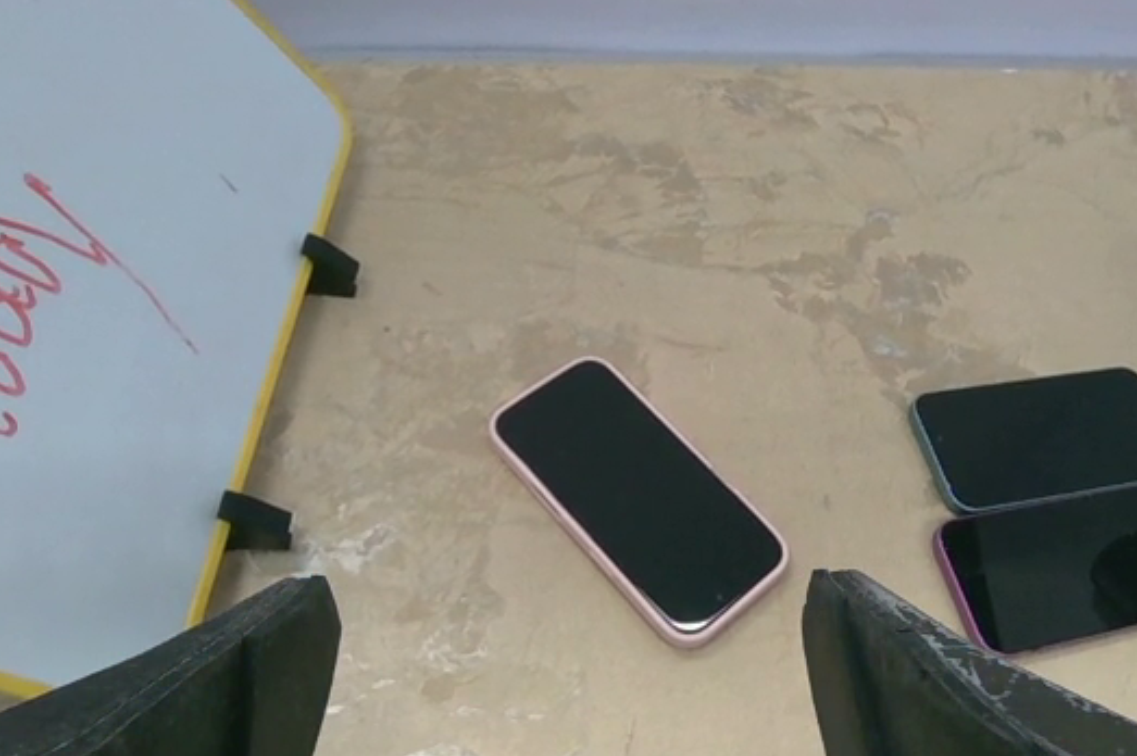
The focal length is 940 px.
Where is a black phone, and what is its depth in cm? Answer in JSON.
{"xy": [1072, 568], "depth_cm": 45.7}
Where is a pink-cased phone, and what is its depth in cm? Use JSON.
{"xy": [688, 637], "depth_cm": 41.4}
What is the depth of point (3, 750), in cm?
7.8
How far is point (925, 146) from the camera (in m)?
0.613
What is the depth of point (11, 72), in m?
0.360
